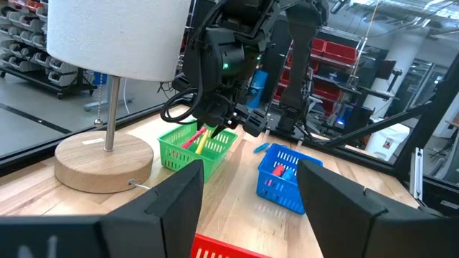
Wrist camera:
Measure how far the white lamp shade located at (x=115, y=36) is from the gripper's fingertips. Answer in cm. 24.2
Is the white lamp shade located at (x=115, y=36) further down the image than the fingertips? no
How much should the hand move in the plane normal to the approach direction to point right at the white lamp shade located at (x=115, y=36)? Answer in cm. 14.2 left, then 6.7 up
